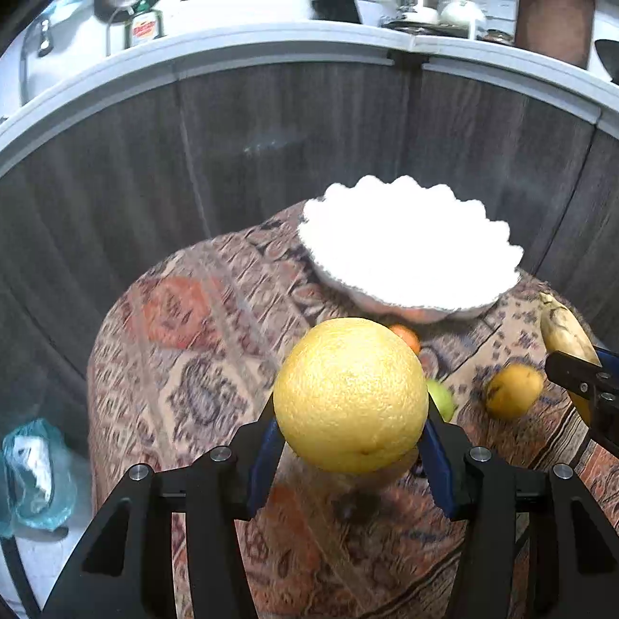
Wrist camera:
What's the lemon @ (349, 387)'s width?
49 mm.
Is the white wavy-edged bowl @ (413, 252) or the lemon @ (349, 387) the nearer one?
The lemon.
